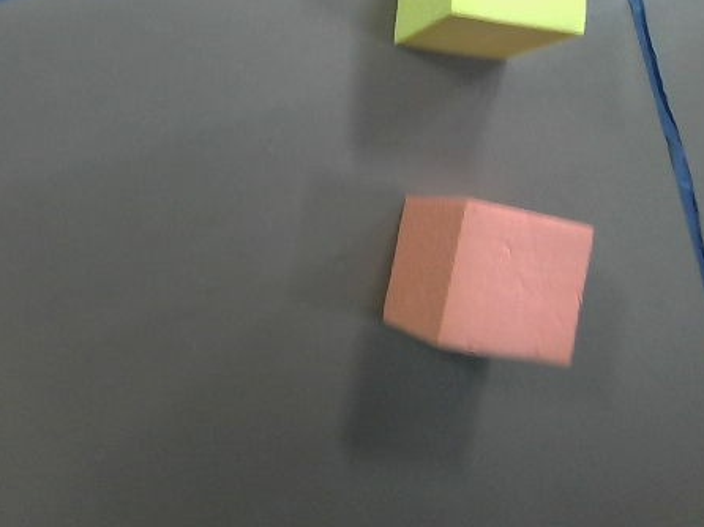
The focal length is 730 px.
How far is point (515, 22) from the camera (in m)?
0.31
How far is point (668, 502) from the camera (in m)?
0.40
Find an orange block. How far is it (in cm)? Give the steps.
Location: (486, 276)
Opposite edges: (393, 261), (581, 296)
Apparent span = √((581 − 393)² + (296 − 261)²) = 191 px
Real span ≈ 8.6 cm
Distance = focal length × real span / apparent span = 730 × 8.6 / 191 = 32.9 cm
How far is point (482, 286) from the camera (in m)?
0.31
